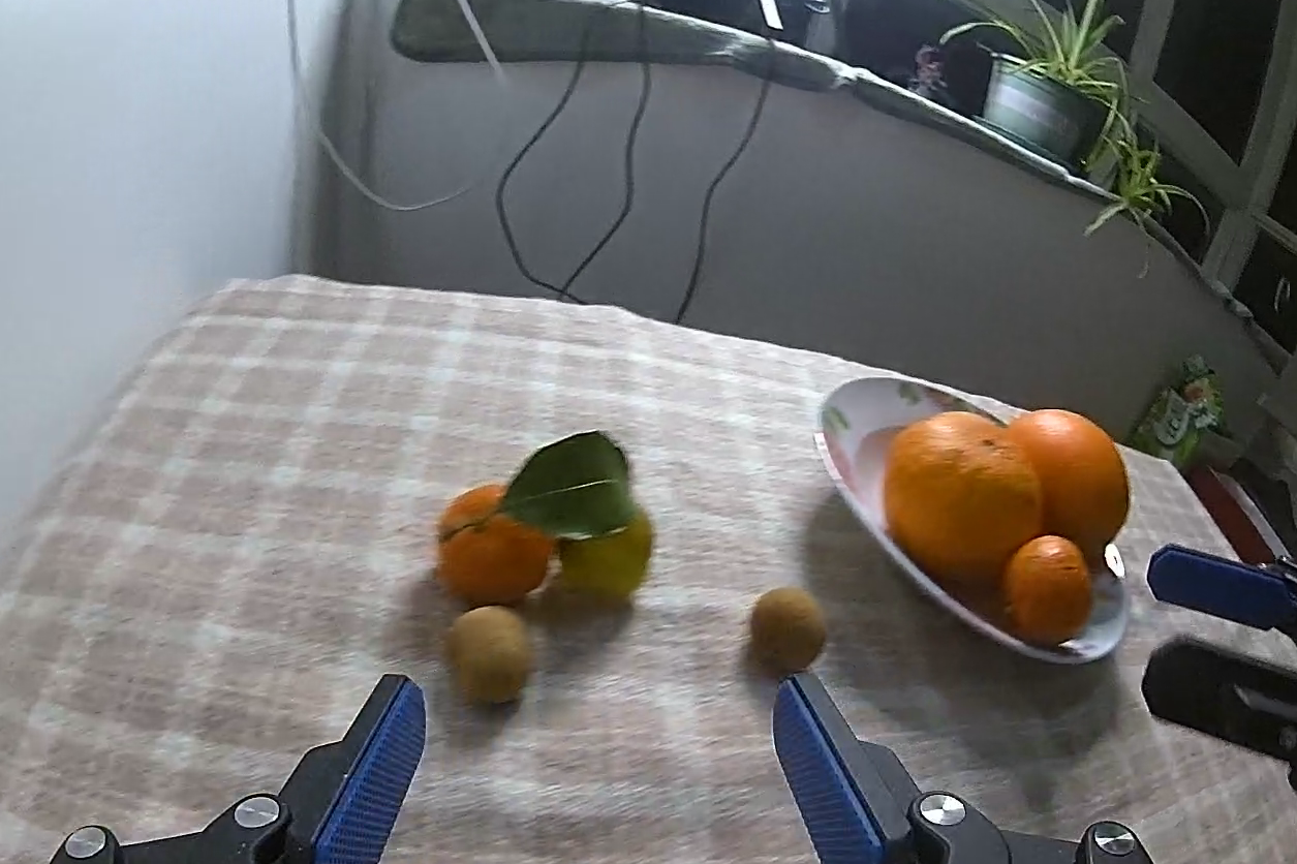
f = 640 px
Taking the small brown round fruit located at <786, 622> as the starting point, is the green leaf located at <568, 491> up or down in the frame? up
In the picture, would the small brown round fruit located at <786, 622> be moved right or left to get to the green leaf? left
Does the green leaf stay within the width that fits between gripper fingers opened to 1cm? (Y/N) N
